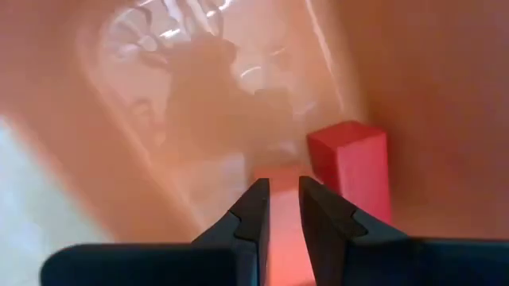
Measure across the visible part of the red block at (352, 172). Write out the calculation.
True size ≈ 3.7 cm
Edge pixels: (315, 175), (387, 171)
Size in the image = √((387 − 315)² + (175 − 171)²) = 72 px
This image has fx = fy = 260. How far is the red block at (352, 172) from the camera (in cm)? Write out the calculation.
Distance = focal length × true size / size in the image = 260 × 3.7 / 72 = 13.4 cm
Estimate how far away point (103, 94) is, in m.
0.121
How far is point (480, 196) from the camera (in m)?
0.111
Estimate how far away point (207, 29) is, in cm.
12.2
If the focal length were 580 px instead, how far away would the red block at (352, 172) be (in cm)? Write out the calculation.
Distance = focal length × true size / size in the image = 580 × 3.7 / 72 = 29.8 cm
